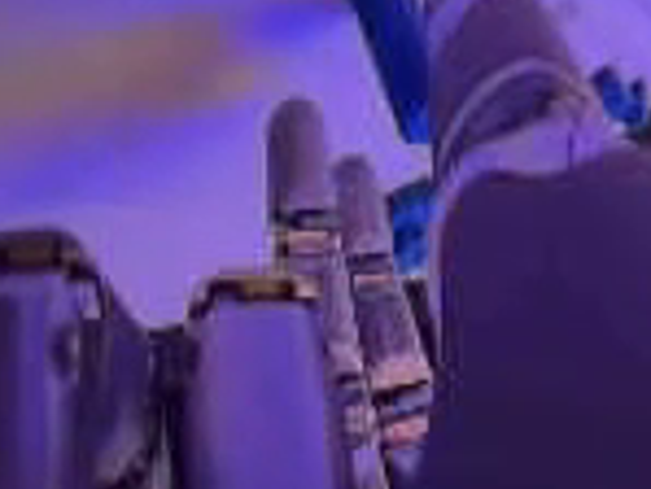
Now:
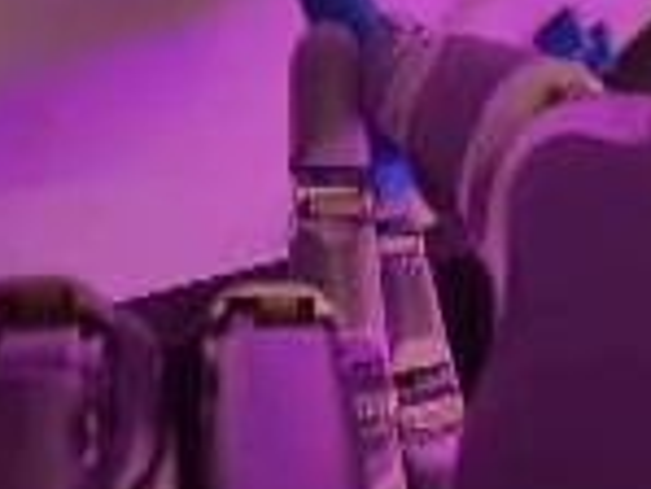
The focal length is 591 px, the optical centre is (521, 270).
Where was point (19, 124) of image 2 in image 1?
[96, 142]
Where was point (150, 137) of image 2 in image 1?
[216, 167]
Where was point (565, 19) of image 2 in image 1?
[608, 75]
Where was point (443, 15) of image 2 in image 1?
hidden
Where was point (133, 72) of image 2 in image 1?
[209, 102]
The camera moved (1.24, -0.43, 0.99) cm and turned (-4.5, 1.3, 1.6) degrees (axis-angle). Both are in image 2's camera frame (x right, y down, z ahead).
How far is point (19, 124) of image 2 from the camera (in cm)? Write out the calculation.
In image 1: (96, 142)
Lens distortion: too large to triangulate
Depth: about 12.3 cm
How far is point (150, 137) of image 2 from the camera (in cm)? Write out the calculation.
In image 1: (216, 167)
Lens distortion: too large to triangulate
Depth: about 16.7 cm
